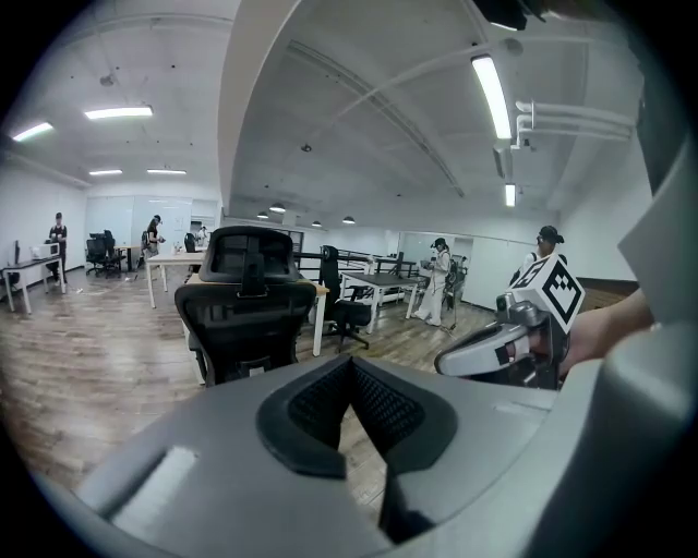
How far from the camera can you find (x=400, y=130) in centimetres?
227.5

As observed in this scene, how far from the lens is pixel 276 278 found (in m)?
0.56

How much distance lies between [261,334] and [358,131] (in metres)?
3.76

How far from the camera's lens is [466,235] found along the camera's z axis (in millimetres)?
4659

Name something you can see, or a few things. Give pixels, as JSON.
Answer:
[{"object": "black mesh office chair", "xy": [244, 311]}]

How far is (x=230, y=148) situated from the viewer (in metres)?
1.39

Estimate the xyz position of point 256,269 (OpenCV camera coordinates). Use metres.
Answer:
(-0.286, -0.022, 0.473)

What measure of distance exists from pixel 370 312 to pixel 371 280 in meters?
0.76

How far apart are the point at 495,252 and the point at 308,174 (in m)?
6.27

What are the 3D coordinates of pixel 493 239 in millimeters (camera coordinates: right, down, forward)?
(4452, -1162, 4057)

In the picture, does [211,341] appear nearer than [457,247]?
Yes

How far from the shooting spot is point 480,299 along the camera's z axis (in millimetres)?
4349

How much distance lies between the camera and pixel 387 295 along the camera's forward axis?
3881 mm

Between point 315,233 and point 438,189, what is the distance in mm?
4841

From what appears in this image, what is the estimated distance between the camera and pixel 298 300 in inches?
25.24

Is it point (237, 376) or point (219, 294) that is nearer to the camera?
point (219, 294)

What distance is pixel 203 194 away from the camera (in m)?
4.23

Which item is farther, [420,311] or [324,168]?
[324,168]
